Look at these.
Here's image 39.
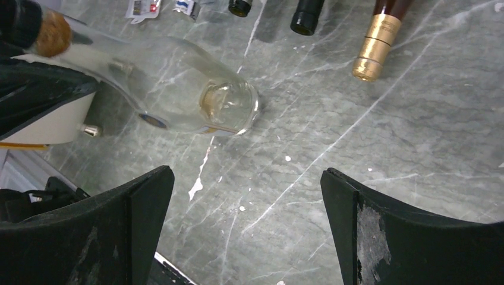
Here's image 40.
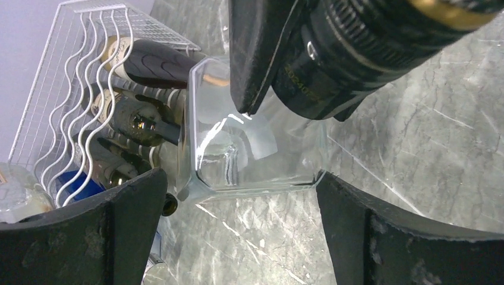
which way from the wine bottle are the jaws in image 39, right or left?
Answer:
left
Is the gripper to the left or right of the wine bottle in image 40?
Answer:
right
